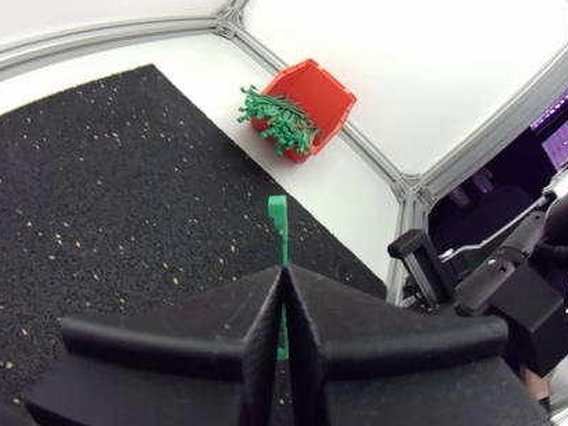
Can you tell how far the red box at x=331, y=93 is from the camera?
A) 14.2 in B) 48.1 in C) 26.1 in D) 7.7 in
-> C
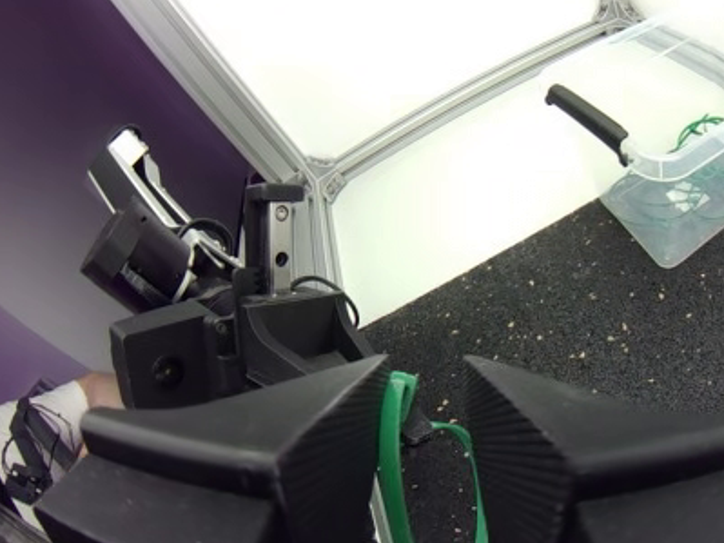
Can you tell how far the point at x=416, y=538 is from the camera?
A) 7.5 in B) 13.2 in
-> B
